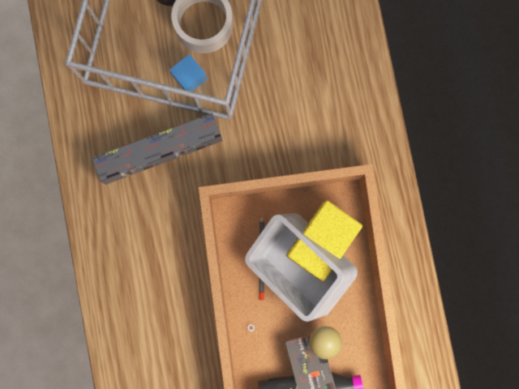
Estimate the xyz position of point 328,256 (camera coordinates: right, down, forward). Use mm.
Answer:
(99, 88, 1171)

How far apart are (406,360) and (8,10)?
1.426m

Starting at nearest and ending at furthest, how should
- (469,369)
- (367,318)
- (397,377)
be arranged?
(397,377) < (367,318) < (469,369)

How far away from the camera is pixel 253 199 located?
4.217 feet

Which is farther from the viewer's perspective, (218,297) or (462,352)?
(462,352)

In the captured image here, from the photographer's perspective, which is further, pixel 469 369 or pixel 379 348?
pixel 469 369

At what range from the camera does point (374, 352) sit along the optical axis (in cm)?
126.4

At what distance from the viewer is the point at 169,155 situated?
1247 millimetres

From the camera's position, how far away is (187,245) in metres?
1.282

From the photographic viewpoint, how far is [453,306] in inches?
70.28

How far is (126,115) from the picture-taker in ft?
4.266

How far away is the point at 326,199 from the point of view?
1285mm

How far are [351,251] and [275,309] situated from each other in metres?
0.148

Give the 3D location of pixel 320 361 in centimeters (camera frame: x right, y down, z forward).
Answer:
(9.0, 24.6, 121.4)

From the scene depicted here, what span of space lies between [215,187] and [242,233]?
0.104m

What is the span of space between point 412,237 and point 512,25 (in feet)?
1.175

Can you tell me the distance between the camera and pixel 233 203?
1.285 metres
